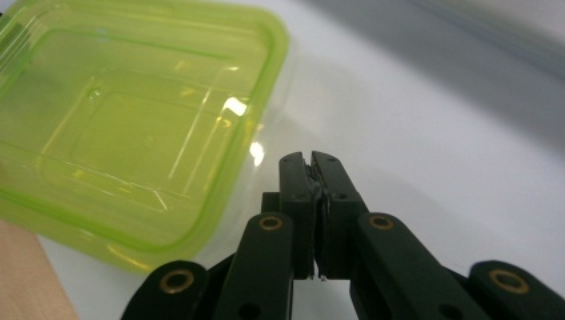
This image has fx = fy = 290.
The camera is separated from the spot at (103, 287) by 13.8 centimeters.
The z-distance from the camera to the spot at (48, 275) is 14.3 centimeters.
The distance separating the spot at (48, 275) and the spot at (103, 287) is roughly 3.1 centimeters.
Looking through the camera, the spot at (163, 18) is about 19.9 centimeters away.
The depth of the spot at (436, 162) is 13.9 centimeters.
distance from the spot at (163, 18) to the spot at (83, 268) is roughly 16.3 centimeters
